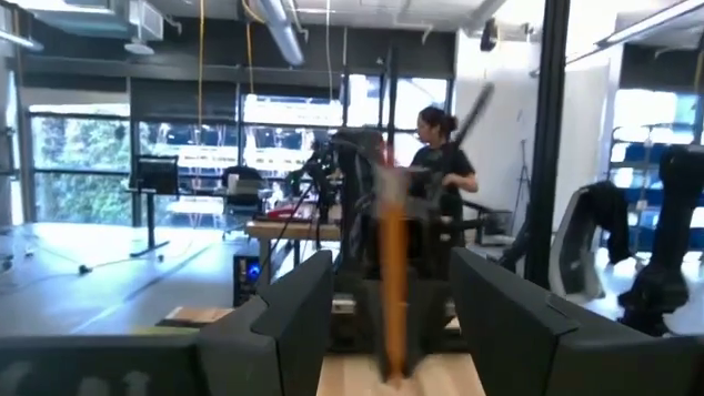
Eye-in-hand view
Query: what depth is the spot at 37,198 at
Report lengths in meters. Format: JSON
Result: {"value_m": 4.240}
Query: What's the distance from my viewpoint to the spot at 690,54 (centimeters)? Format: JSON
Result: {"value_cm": 434.3}
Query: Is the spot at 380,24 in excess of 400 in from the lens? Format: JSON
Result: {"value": false}
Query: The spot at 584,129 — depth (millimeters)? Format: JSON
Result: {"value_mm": 4219}
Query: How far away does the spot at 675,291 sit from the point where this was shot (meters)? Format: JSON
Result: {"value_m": 0.680}
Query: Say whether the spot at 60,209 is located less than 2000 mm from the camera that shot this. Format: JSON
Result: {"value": false}
